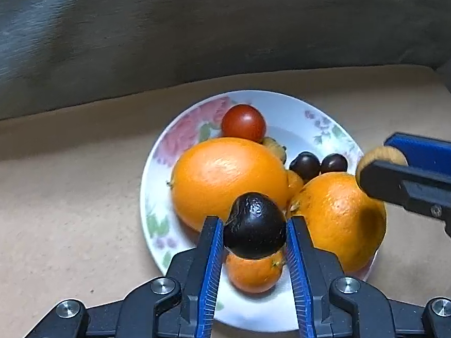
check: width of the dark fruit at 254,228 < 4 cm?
Yes
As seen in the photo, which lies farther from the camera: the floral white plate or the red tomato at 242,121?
The floral white plate
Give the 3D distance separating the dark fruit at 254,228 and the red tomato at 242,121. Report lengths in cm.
11.8 cm
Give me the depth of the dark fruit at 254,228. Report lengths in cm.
11.6 cm
